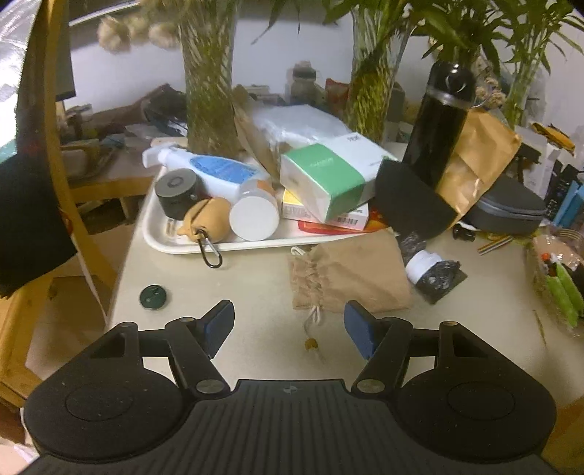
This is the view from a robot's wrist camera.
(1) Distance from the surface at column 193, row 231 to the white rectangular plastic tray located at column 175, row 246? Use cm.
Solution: 3.7 cm
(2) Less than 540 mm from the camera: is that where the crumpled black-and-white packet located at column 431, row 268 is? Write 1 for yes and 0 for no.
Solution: 1
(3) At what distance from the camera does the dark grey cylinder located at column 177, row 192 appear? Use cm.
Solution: 30.8 cm
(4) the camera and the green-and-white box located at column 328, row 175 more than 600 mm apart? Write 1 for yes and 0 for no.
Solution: 0
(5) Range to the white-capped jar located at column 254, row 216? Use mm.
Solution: 285 mm
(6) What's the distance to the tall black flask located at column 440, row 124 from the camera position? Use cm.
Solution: 27.4 cm
